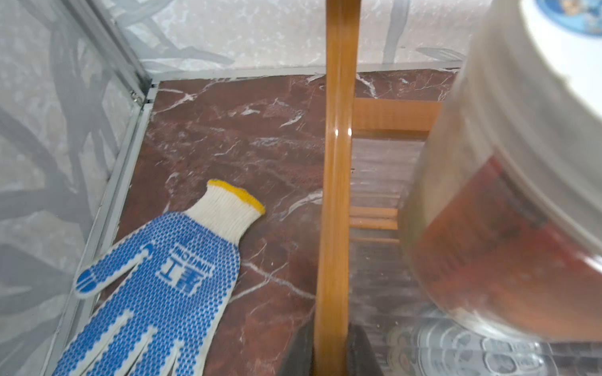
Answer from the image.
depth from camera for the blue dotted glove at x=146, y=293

roughly 264mm

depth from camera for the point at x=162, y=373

roughly 234mm

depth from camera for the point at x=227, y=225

roughly 286mm

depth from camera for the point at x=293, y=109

roughly 365mm

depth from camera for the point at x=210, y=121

roughly 364mm

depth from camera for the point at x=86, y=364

roughly 241mm

